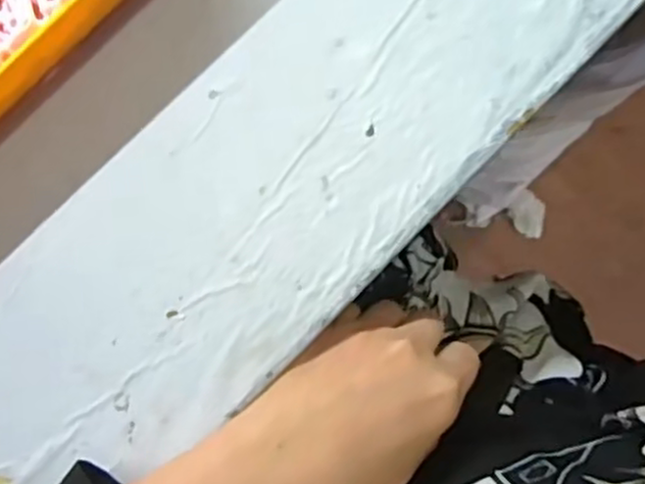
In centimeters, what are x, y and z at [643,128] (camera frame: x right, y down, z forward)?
(42.8, -14.8, 108.5)

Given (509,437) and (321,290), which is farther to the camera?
(509,437)

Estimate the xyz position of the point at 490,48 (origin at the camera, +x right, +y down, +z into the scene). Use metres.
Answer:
(0.064, -0.075, 0.307)

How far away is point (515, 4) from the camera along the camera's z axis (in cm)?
30.9

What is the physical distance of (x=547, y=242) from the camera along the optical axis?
3.737ft

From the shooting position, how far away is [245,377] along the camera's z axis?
0.287 meters

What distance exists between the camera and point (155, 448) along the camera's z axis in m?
0.279

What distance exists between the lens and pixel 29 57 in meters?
0.255

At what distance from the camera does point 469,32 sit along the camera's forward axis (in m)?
0.306

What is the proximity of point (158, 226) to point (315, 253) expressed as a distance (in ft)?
0.215

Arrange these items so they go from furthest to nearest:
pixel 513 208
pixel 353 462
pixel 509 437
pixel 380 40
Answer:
pixel 513 208
pixel 509 437
pixel 380 40
pixel 353 462

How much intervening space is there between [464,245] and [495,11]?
0.810m

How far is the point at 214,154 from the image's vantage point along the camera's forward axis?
0.949 ft

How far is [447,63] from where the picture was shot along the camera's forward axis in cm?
30.4

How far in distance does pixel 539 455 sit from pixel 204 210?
173 mm

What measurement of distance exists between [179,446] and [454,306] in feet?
0.680

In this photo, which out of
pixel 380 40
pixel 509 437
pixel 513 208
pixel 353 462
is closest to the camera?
pixel 353 462

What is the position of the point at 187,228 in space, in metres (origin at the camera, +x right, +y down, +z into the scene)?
(-0.056, -0.005, 0.286)

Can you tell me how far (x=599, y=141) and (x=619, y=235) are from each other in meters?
0.143

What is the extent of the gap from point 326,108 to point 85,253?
0.114 meters

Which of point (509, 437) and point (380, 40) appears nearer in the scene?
point (380, 40)

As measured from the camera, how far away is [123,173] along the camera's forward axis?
0.925 feet
